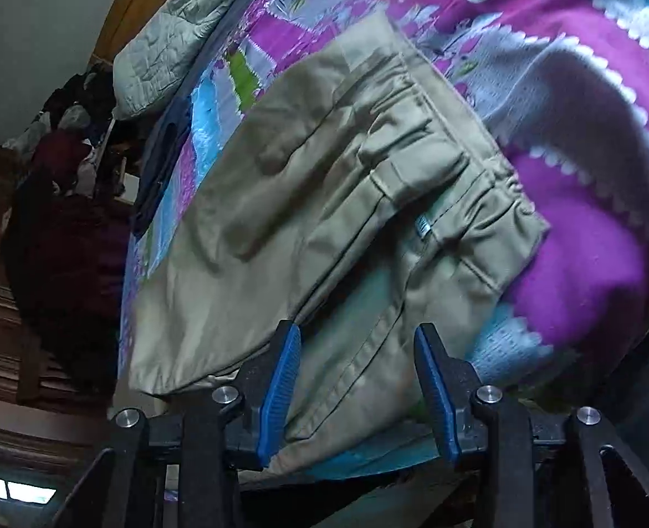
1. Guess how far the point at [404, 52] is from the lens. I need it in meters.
0.178
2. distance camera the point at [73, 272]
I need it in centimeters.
117.7
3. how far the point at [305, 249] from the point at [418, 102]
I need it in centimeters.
9.8
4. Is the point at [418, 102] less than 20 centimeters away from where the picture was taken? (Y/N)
Y
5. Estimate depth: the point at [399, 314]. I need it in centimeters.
16.5
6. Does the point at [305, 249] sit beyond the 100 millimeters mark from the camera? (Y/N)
Y
